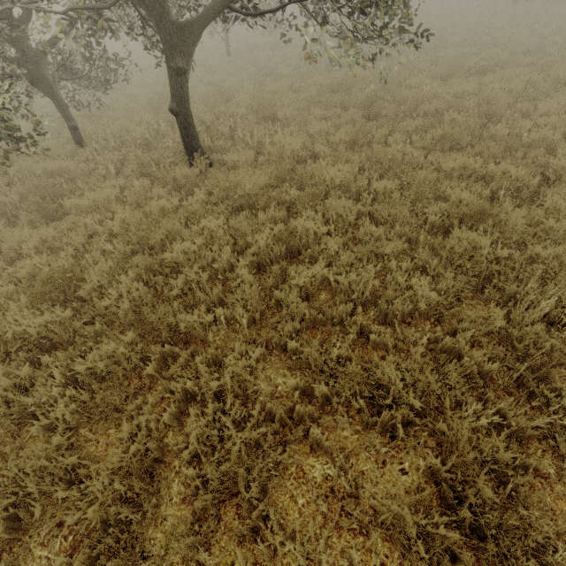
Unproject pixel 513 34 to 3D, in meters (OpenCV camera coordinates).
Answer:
(12.56, -13.57, 15.43)

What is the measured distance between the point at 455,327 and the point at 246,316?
8.01 feet

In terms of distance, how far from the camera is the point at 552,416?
2.18 m

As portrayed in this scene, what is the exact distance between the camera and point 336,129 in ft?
25.3

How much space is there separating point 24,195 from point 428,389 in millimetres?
8715

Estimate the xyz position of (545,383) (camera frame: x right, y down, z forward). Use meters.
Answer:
(2.54, 0.97, 2.74)

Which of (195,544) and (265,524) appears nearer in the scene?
(195,544)

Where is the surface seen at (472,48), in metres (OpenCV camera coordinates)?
(8.35, -10.34, 12.46)

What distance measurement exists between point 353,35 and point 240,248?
20.1ft

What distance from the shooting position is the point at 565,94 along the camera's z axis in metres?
7.99

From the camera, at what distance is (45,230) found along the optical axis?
4887mm

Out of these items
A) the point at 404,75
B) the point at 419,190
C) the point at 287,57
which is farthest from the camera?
the point at 287,57

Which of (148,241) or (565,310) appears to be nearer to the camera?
(565,310)

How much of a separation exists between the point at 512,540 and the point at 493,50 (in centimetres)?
1602

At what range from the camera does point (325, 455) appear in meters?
2.63

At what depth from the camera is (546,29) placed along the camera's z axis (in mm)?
15023

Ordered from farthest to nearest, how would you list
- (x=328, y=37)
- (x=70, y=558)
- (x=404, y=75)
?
(x=328, y=37) > (x=404, y=75) > (x=70, y=558)

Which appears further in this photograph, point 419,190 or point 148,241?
point 419,190

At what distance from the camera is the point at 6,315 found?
3.76 metres

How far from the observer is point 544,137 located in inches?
241

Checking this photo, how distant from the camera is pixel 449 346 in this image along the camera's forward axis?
3041 mm

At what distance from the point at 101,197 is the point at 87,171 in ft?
6.63

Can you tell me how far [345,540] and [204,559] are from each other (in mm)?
1065
